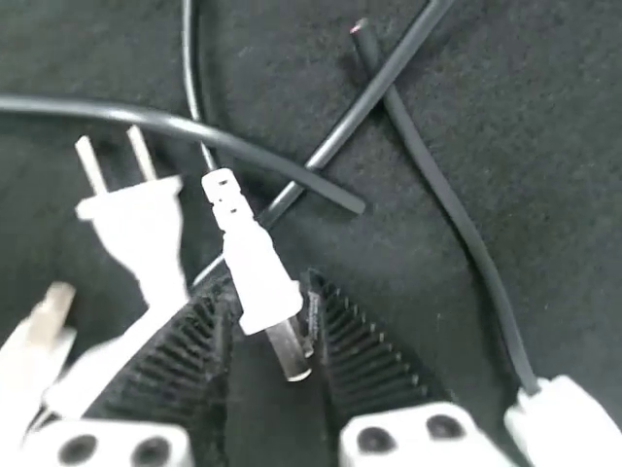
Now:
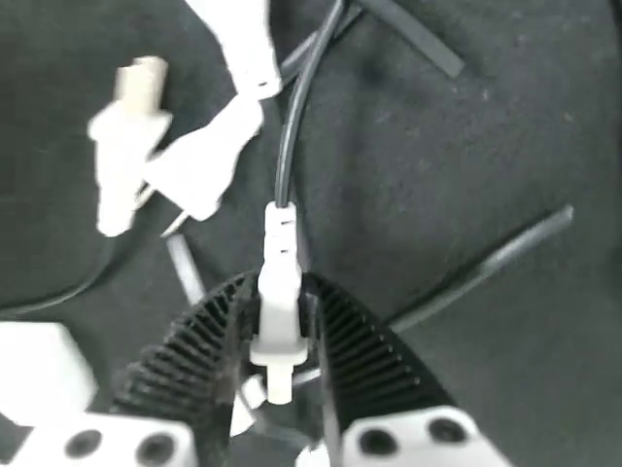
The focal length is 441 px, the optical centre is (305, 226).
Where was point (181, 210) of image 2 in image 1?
hidden
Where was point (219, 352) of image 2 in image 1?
on the gripper
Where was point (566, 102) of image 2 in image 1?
[444, 306]
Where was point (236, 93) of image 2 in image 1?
[149, 309]
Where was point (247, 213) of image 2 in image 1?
hidden
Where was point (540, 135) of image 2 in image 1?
[428, 333]
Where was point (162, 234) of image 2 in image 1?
hidden
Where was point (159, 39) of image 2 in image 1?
[72, 263]
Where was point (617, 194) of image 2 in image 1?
[499, 378]
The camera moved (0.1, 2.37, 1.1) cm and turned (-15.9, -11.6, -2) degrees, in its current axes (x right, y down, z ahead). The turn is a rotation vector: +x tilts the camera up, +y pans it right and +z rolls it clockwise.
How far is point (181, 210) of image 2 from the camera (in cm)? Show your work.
In image 1: hidden, so can't triangulate
Estimated depth: about 14.9 cm
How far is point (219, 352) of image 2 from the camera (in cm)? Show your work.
In image 1: it moves with the camera, so can't triangulate
Estimated depth: about 9.6 cm
